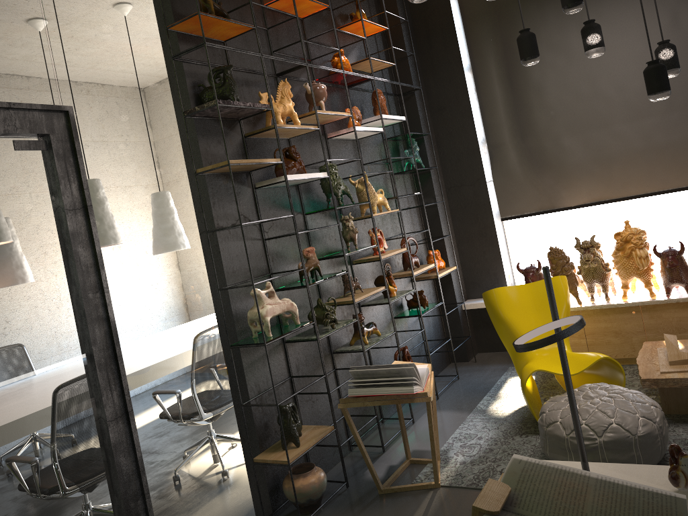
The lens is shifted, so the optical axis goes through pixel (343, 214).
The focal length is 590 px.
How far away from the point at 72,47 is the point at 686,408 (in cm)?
413

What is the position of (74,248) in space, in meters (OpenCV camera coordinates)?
(-1.25, 0.16, 2.75)

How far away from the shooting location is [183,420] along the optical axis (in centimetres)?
312

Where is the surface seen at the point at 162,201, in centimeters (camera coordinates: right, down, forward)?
(-99, -7, 325)

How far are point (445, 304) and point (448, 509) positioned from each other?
283 cm

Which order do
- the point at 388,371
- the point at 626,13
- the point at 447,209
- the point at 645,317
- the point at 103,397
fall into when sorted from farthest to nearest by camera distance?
the point at 447,209 > the point at 626,13 > the point at 645,317 > the point at 388,371 > the point at 103,397

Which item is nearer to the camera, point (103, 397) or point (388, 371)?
point (103, 397)

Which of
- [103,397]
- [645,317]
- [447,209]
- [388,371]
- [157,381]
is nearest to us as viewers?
[103,397]

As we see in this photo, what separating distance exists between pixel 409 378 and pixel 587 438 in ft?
3.19

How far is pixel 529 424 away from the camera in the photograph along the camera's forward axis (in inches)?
160

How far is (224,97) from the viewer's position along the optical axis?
3.50m

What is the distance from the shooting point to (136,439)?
283cm

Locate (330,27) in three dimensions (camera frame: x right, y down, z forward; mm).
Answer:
(-111, -1593, 5042)

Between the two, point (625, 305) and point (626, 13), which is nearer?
point (625, 305)

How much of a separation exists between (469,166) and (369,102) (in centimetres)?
129

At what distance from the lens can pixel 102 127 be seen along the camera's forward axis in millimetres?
3002

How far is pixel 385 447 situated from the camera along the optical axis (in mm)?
4197

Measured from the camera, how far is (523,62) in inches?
1107

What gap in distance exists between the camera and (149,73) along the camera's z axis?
333 cm

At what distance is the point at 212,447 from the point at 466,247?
357 cm

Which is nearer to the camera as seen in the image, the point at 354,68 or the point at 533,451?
the point at 533,451

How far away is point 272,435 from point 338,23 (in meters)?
3.42

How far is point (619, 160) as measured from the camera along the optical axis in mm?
5269
